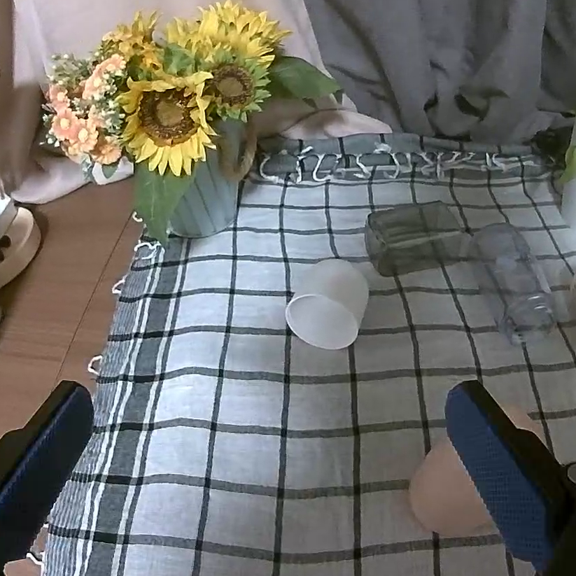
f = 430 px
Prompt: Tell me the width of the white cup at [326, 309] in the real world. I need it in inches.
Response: Around 2.5 inches across.

